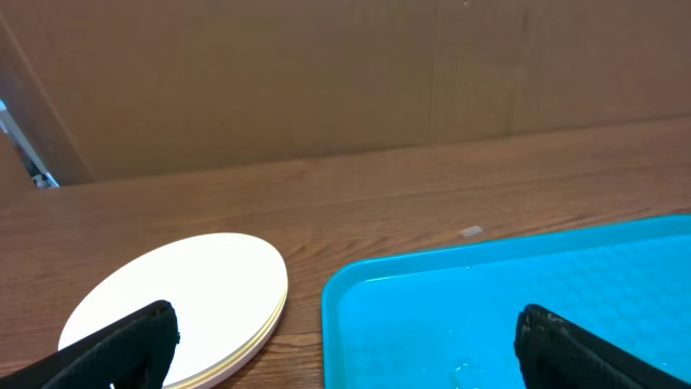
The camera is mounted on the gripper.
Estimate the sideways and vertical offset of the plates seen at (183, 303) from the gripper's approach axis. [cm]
15.7 to the left, then 16.6 down

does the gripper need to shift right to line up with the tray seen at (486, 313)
yes

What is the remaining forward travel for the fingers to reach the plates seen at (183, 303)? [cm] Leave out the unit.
18.3

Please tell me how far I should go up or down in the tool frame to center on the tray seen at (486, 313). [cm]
14.6 down

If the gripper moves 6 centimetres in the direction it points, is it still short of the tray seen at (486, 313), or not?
yes

